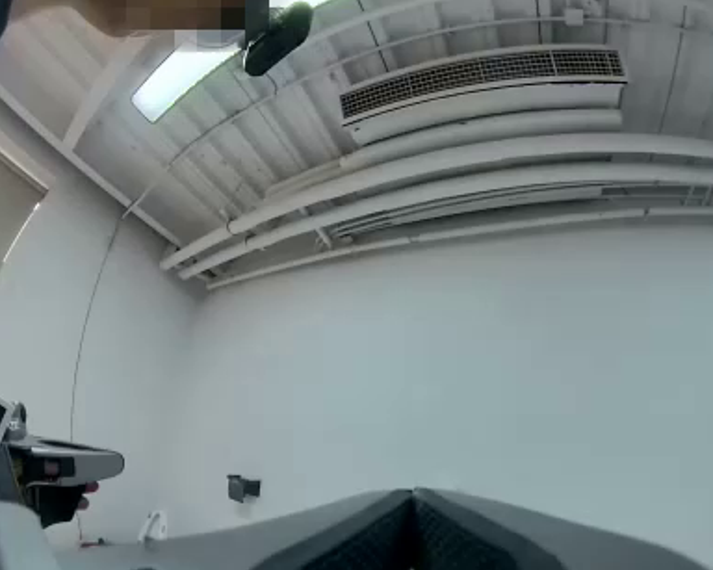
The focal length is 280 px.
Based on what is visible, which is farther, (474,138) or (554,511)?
(474,138)

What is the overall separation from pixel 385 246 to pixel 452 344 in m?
0.700

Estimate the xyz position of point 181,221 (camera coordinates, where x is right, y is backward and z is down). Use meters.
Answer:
(-1.465, -2.276, -0.565)

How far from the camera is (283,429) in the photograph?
1.369 metres

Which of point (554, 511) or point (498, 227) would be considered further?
point (498, 227)

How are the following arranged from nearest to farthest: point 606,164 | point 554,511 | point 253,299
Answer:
point 554,511 → point 606,164 → point 253,299

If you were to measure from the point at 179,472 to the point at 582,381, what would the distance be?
8.222 ft

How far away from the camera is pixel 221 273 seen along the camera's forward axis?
95.88 inches

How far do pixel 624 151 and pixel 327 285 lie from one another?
67.07 inches

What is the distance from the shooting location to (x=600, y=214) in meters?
1.088

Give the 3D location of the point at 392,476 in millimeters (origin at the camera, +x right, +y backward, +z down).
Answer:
(128, -988, 796)

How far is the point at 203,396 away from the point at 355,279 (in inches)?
53.86

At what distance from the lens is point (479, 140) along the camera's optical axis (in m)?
1.139

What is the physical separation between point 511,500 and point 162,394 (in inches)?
97.55

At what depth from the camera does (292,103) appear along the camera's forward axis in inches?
56.93

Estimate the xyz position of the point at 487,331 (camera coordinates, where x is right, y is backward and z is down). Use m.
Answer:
(0.585, -1.151, 0.195)

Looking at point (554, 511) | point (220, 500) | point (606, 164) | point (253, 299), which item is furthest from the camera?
point (253, 299)

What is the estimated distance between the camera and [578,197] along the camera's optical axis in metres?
1.201

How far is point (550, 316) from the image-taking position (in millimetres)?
1045

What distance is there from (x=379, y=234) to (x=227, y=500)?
1.854 m

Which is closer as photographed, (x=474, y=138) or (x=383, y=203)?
(x=474, y=138)

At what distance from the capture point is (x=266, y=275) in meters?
2.176

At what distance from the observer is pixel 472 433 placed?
937 mm
